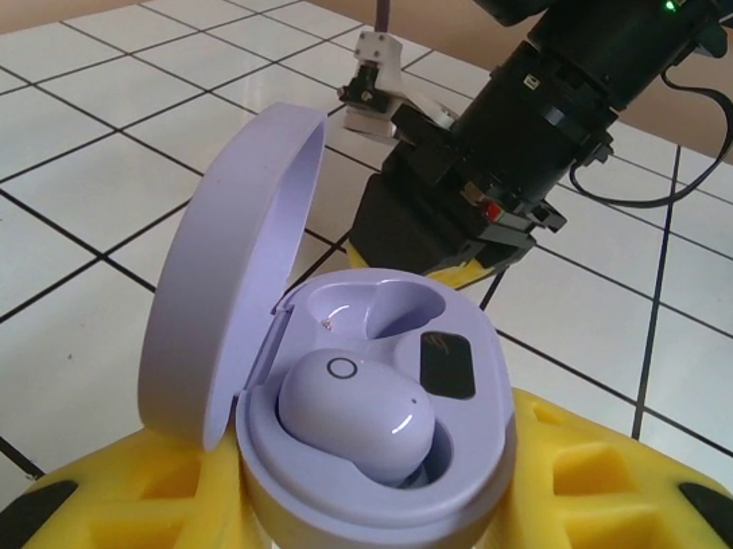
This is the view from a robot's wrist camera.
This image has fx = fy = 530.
<question>Pulling the case @ column 218, row 283 to centre it in the picture: is the leading edge its left or right side?</question>
<answer>right</answer>
<question>Would the horizontal pixel coordinate of the centre be smaller than that of the case @ column 218, row 283?</question>
<answer>no</answer>
